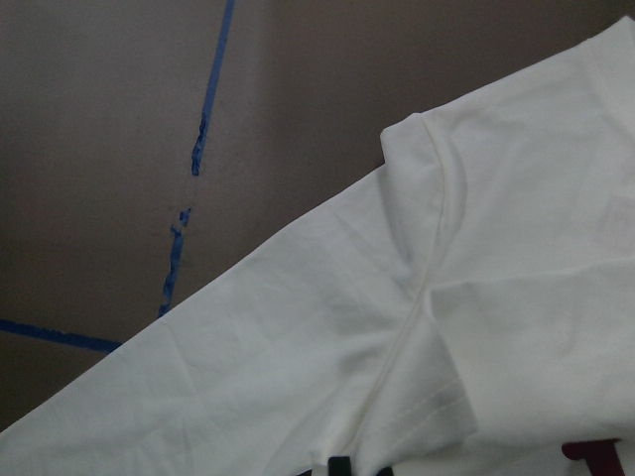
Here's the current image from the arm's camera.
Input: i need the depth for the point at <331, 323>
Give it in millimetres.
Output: Approximately 292 millimetres.
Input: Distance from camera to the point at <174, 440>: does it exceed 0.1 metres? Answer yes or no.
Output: Yes.
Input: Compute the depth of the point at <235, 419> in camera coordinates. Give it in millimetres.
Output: Approximately 300 millimetres.
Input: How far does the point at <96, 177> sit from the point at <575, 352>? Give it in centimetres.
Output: Approximately 40.1 centimetres.
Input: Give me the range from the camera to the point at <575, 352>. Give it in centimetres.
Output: Approximately 22.6 centimetres.
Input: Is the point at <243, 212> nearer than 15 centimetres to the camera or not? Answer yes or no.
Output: No.
